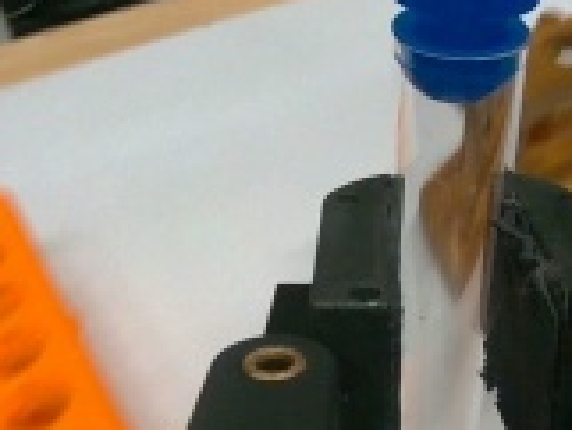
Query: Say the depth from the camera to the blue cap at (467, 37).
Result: About 6.8 centimeters
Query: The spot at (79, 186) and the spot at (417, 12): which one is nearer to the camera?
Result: The spot at (417, 12)
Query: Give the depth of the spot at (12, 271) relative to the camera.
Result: About 25.2 centimeters
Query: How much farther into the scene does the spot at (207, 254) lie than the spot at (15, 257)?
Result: About 6.2 centimeters
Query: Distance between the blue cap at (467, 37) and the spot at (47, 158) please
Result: About 34.2 centimeters
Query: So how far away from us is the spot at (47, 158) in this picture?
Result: About 38.5 centimeters
